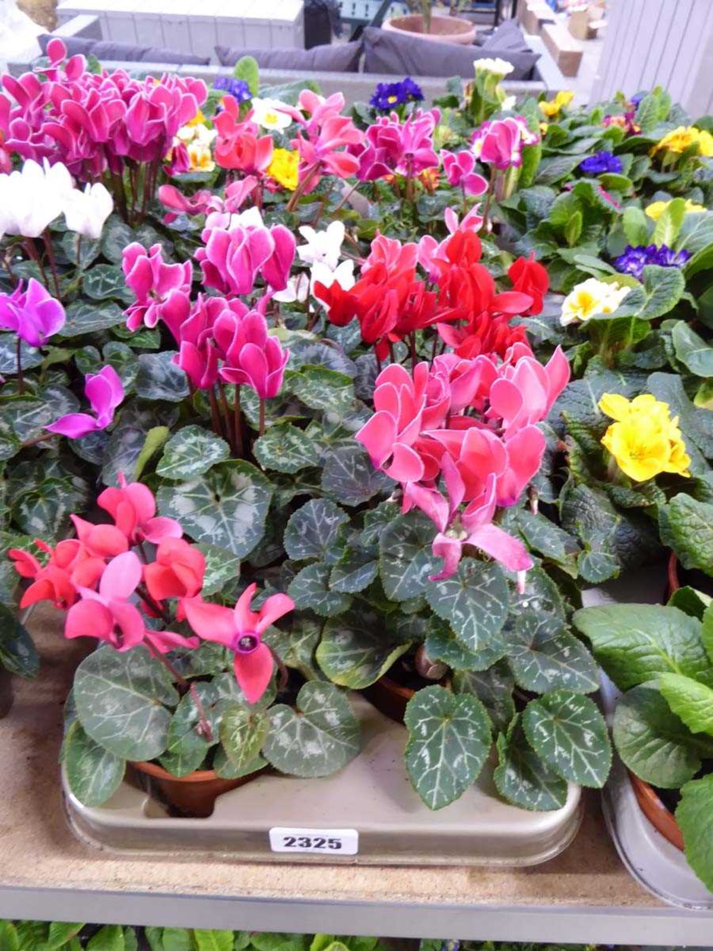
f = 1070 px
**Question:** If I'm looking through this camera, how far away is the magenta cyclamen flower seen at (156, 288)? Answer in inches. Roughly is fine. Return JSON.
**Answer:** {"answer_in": 28}

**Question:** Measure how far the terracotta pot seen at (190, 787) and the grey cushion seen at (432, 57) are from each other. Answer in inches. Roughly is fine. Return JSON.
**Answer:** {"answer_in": 80}

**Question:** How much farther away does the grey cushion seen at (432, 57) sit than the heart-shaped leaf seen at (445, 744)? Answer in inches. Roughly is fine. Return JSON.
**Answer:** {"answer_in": 67}

